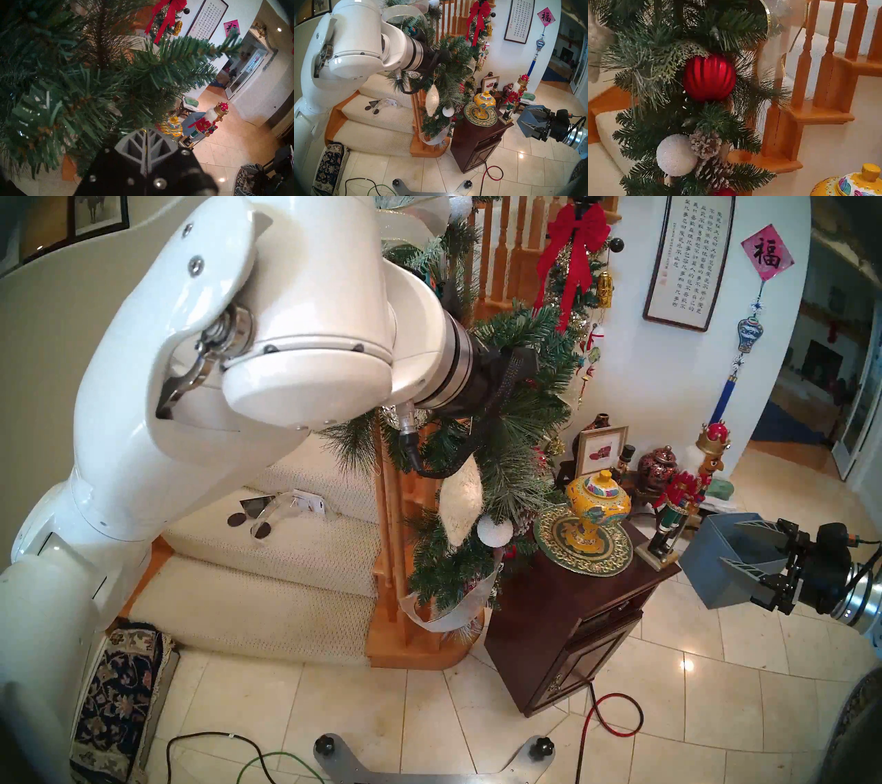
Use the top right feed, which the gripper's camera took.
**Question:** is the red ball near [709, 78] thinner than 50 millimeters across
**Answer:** no

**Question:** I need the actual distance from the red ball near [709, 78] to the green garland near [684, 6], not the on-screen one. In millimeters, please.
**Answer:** Measured point to point, the red ball near [709, 78] and the green garland near [684, 6] are 119 millimeters apart.

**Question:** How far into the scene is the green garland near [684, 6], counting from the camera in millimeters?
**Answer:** In this image, the depth of the green garland near [684, 6] is roughly 416 millimeters.

